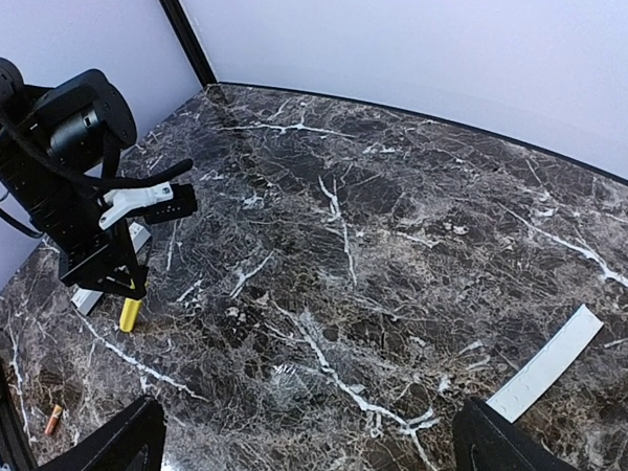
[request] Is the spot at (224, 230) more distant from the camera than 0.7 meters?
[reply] no
